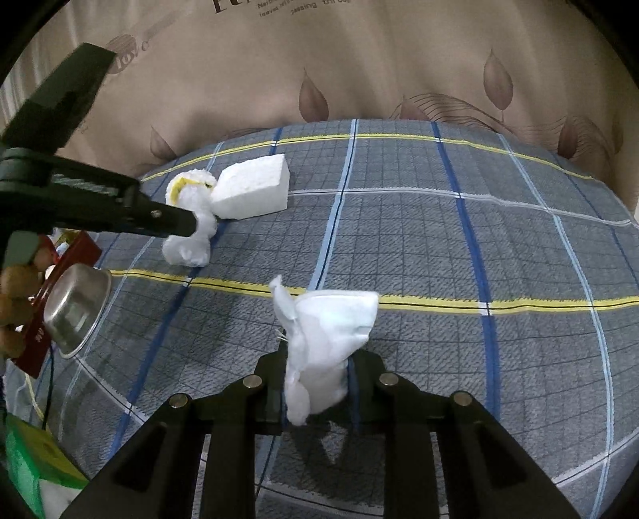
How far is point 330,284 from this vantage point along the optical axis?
150mm

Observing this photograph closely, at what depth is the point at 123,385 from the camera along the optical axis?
12.3cm

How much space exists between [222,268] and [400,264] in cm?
12.8

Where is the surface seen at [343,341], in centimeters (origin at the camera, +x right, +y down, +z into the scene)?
(0.9, 2.5, 8.4)

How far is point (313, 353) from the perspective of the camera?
0.271ft

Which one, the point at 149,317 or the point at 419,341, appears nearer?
the point at 419,341

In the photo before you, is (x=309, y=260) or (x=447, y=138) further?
(x=447, y=138)

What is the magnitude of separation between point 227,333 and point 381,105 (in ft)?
1.042

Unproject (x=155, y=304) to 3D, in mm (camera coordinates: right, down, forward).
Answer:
(-133, 27, 168)

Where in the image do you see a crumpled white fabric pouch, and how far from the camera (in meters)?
(328,331), 0.084 meters

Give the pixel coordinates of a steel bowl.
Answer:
[76,308]

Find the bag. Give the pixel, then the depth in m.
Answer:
(188, 250), 0.172 m

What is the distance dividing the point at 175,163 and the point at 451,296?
0.455m

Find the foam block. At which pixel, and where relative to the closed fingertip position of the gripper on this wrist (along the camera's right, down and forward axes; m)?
[252, 188], offset (-0.057, -0.106, 0.065)

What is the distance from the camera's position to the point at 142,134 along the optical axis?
1.069ft

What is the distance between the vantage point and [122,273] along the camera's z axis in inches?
8.19

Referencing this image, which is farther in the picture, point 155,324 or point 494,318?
point 155,324

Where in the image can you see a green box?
[32, 459]

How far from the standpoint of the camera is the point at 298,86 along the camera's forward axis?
0.869 feet

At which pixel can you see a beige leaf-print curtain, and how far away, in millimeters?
[360, 72], 232 millimeters

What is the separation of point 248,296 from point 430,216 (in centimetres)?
14.3

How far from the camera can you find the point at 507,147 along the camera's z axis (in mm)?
220

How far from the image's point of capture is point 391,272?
14.6 centimetres
